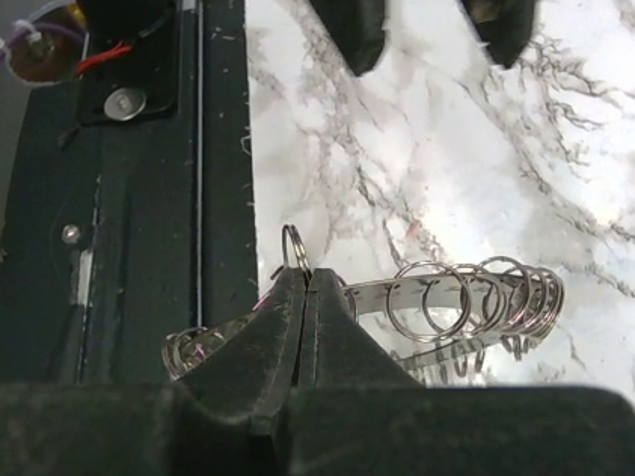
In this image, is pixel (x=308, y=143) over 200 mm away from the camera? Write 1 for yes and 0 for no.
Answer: 1
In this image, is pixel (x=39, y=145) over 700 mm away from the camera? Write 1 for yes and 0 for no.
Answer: 0
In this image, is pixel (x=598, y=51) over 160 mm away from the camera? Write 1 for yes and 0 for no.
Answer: 1
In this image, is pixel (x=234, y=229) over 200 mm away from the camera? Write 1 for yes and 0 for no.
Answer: 1
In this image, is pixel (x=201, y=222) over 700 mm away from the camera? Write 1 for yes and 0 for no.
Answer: 0
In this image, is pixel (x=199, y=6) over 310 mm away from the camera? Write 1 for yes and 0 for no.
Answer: 1
